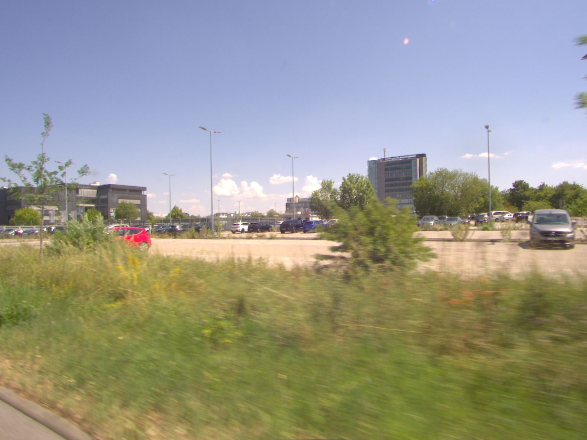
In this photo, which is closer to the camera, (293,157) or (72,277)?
(72,277)

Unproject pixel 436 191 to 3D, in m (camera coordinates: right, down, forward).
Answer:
(21.98, -4.20, 53.69)

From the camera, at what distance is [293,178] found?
5085 centimetres

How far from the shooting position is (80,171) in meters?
12.7

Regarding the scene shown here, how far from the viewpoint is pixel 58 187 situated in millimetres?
13255

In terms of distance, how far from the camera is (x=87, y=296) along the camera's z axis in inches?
276

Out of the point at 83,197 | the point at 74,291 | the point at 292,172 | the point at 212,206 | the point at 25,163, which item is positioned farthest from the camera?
the point at 292,172

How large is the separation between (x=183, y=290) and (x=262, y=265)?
3086 mm

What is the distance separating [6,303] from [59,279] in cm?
180

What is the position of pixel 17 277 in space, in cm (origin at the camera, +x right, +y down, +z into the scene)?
(-662, 133, 912)

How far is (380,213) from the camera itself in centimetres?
837

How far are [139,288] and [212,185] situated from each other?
29.8 meters

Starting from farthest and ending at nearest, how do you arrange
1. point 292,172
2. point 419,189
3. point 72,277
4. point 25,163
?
1. point 419,189
2. point 292,172
3. point 25,163
4. point 72,277

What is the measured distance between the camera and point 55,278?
830 centimetres

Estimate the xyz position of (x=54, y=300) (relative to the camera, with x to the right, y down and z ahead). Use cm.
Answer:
(-446, 145, 705)

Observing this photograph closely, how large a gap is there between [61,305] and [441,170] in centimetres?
5705

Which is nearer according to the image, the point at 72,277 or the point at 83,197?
the point at 72,277

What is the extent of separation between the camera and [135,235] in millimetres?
21296

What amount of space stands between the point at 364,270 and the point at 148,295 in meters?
4.21

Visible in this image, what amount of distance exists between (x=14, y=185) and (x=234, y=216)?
52519mm

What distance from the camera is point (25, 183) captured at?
1183 centimetres

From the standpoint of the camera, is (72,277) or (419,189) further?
(419,189)

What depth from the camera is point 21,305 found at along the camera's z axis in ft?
20.3
